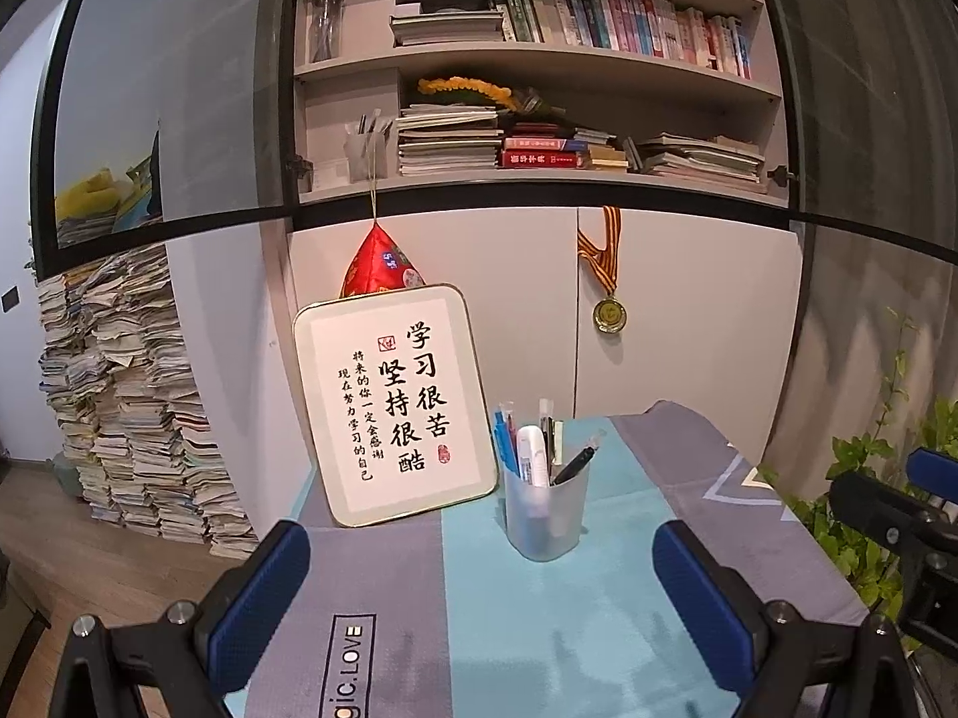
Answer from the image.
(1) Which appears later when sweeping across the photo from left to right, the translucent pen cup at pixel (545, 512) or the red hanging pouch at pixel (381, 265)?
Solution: the translucent pen cup
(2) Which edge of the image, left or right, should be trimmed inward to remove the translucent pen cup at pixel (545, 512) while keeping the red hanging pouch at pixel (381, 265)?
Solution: right
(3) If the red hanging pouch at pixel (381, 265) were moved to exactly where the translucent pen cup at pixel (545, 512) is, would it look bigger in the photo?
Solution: yes
